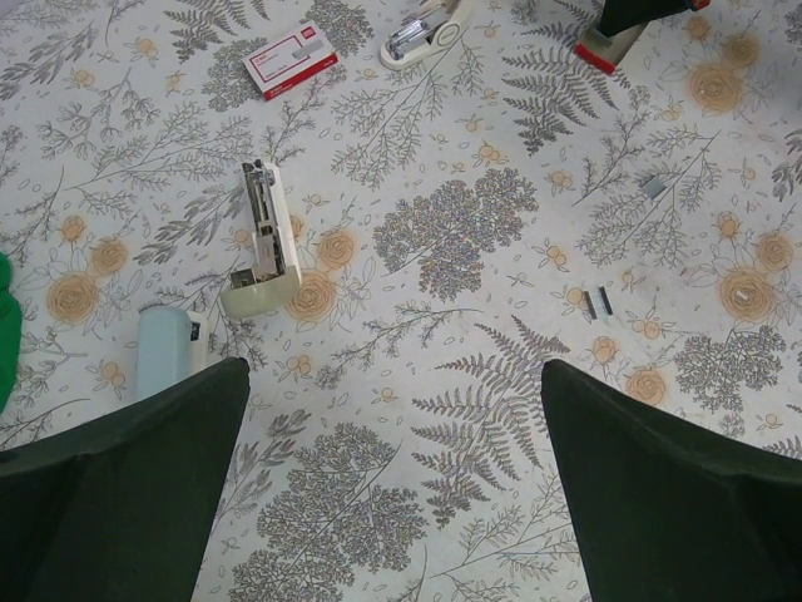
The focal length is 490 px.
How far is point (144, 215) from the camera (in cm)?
38.0
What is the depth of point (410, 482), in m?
0.340
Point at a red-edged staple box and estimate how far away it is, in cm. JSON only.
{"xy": [291, 59], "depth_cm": 38.9}
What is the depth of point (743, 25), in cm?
40.2
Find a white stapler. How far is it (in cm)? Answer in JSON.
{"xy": [260, 289], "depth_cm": 25.2}
